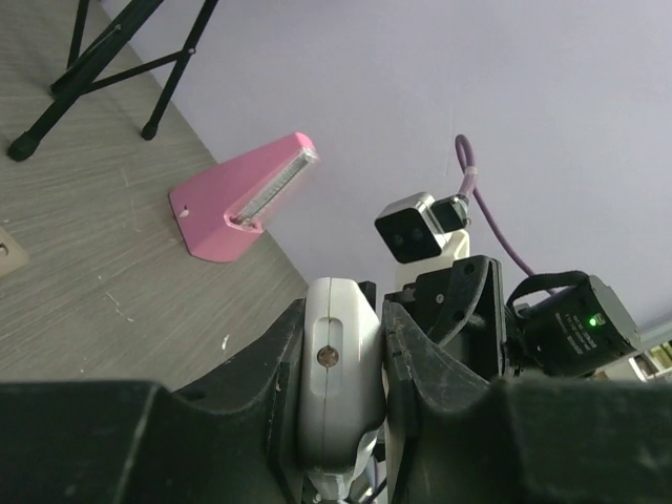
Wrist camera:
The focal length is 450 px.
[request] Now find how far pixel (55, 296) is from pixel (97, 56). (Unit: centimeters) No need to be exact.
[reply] Around 23 centimeters
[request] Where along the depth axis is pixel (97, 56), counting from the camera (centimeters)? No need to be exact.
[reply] Around 44 centimeters
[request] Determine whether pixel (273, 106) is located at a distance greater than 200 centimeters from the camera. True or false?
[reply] False
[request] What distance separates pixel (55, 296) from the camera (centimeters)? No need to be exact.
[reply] Around 41 centimeters
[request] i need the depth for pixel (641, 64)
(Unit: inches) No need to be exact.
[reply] Around 26 inches
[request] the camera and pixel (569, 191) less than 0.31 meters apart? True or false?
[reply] False
